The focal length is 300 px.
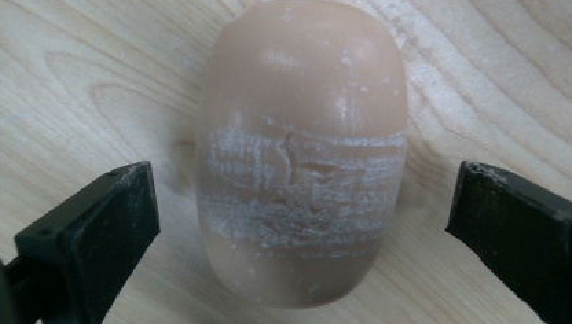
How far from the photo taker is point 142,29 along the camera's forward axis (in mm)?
87

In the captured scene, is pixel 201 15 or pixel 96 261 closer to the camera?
pixel 96 261

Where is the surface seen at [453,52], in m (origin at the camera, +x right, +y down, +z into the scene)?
(0.051, -0.033, 0.090)

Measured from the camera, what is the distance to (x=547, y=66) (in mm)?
89

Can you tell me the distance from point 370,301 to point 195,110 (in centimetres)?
9.9

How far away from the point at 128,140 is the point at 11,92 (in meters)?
0.04

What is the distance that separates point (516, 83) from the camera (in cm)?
9.2

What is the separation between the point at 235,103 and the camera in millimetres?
63

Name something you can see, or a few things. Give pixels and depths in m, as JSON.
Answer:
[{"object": "rounded tan soap bar", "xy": [301, 154], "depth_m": 0.064}]

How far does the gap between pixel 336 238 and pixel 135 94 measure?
75mm

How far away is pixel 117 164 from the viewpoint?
102mm

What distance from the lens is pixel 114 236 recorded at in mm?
67

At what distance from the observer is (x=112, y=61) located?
90mm

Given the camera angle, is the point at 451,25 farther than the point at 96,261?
Yes

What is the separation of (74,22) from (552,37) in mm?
139

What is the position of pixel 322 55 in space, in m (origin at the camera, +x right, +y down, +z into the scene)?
(0.007, -0.022, 0.061)

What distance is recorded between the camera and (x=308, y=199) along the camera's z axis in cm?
6.7
